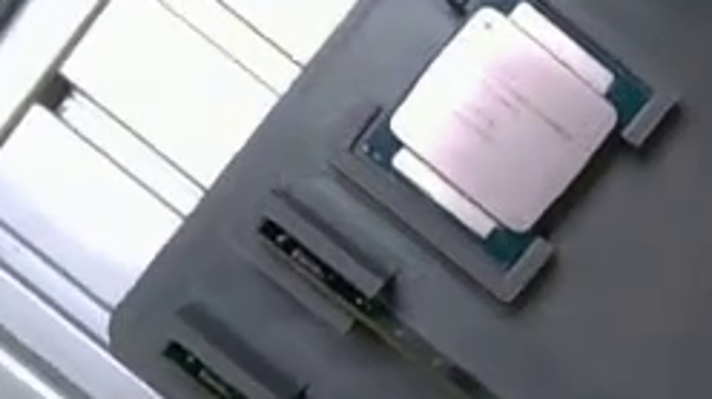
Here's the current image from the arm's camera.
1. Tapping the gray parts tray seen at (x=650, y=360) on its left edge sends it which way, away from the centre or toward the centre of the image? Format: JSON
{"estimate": "away from the centre"}
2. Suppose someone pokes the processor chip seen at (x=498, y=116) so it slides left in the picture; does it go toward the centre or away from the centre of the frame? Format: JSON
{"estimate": "toward the centre"}
